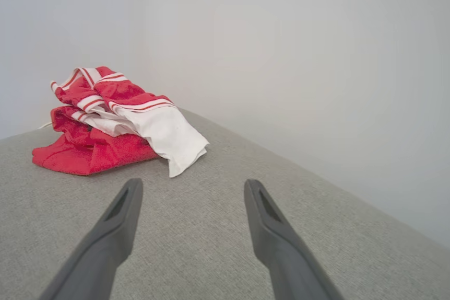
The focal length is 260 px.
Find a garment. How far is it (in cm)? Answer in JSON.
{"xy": [113, 105], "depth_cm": 32.8}
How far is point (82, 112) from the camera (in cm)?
34.3
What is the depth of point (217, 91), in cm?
68.0
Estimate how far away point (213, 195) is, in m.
0.296
